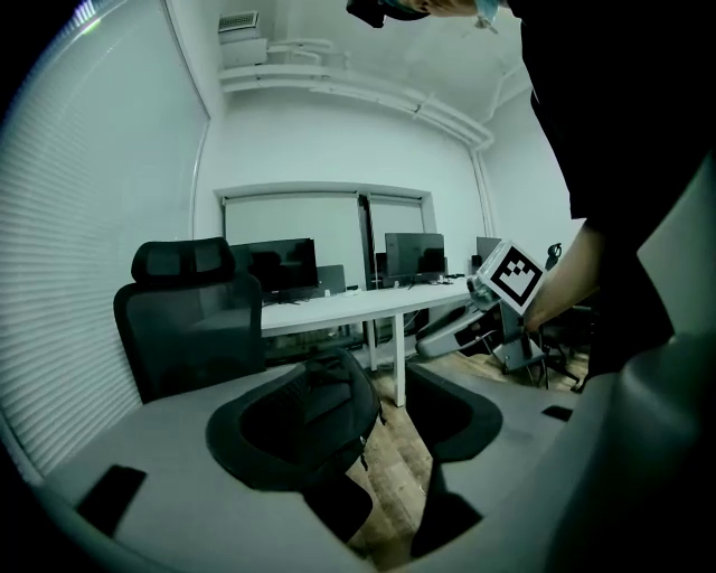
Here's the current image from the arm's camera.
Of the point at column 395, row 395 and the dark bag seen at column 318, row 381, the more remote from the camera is the point at column 395, row 395.
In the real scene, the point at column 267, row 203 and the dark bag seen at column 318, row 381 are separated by 166 cm, point to point.
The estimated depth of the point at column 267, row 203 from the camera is 142 cm.
